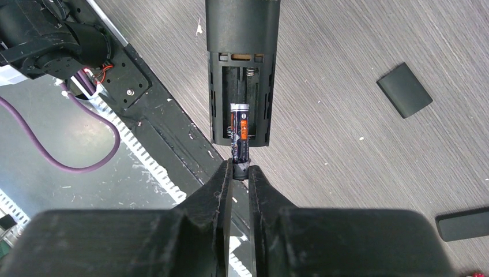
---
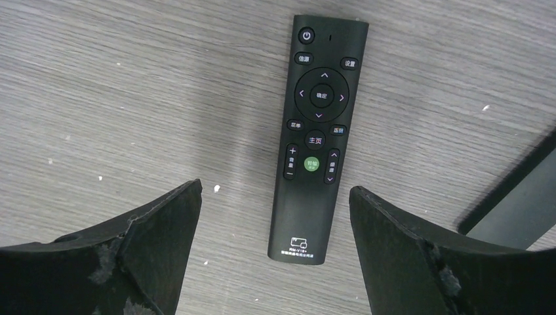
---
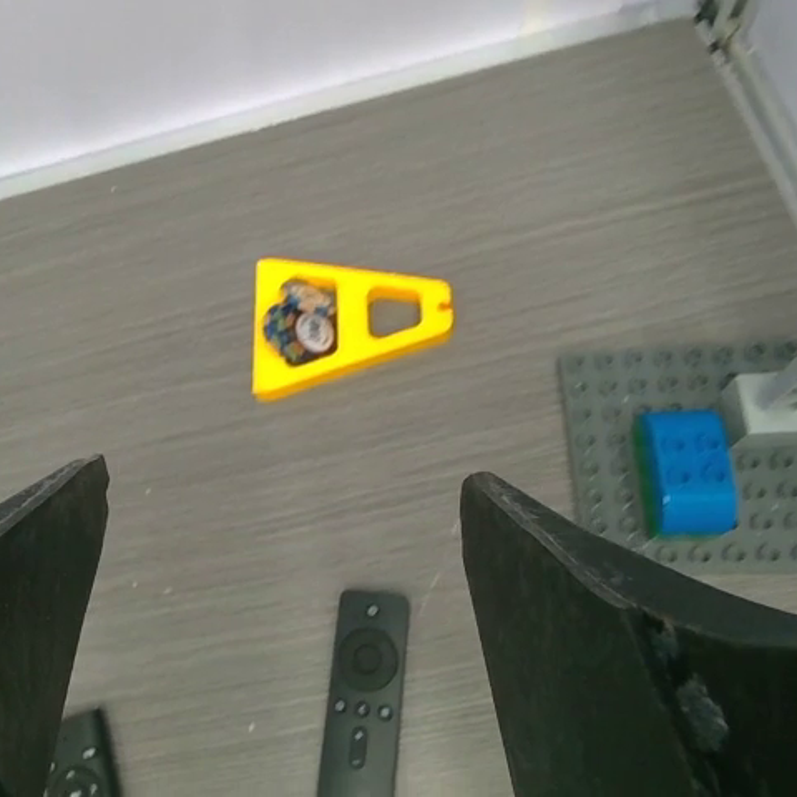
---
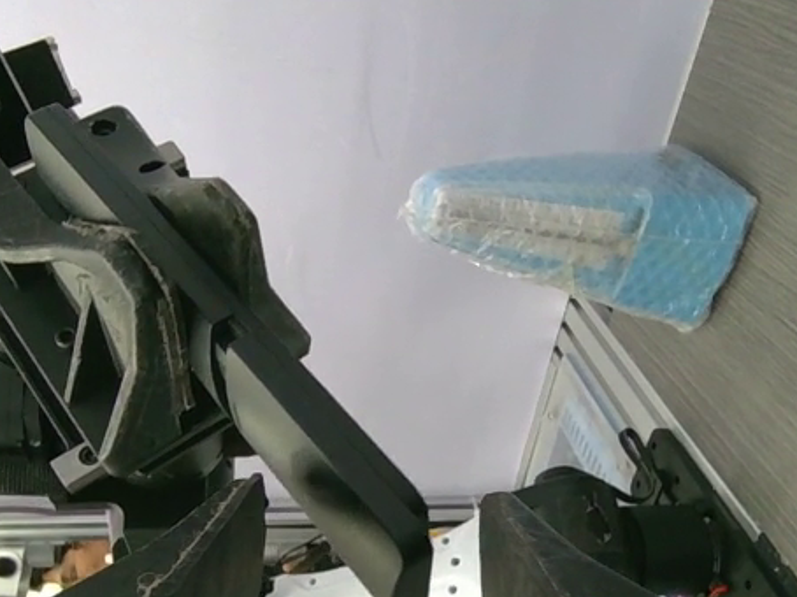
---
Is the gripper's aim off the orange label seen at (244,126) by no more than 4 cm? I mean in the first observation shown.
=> Yes
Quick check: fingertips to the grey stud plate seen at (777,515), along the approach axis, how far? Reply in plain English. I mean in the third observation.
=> The forward distance from the fingertips along the gripper's pointing direction to the grey stud plate seen at (777,515) is 10.5 cm.
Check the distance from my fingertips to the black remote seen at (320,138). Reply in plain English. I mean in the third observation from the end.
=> From the fingertips, the distance to the black remote seen at (320,138) comes to 4.1 cm.
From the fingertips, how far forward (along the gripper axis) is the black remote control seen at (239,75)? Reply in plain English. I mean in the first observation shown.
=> For the fingertips to be even with the black remote control seen at (239,75), the arm must advance 3.9 cm.
